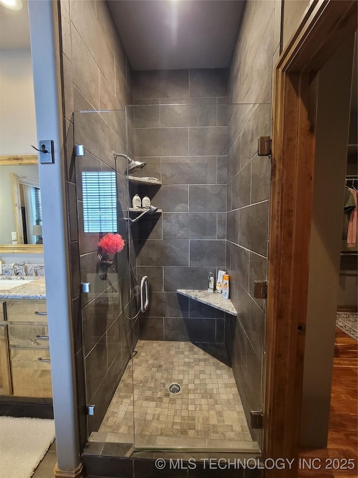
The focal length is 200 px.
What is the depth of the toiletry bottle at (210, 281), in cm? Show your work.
Edges: (211, 272), (210, 292)
True size ≈ 23.5 cm
Size in the image = √((211 − 210)² + (292 − 272)²) = 20 px
Depth = focal length × true size ÷ size in the image = 200 × 23.5 ÷ 20 = 235.0 cm
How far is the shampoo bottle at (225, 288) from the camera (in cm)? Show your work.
Edges: (225, 273), (225, 299)
True size ≈ 27.9 cm
Size in the image = 299 − 273 = 26 px
Depth = focal length × true size ÷ size in the image = 200 × 27.9 ÷ 26 = 214.6 cm
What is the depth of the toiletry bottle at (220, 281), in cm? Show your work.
Edges: (222, 270), (217, 292)
True size ≈ 25.6 cm
Size in the image = √((222 − 217)² + (292 − 270)²) = 23 px
Depth = focal length × true size ÷ size in the image = 200 × 25.6 ÷ 23 = 222.6 cm
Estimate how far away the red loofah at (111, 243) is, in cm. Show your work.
Edges: (98, 243), (125, 243)
True size ≈ 20.1 cm
Size in the image = 125 − 98 = 27 px
Depth = focal length × true size ÷ size in the image = 200 × 20.1 ÷ 27 = 148.9 cm
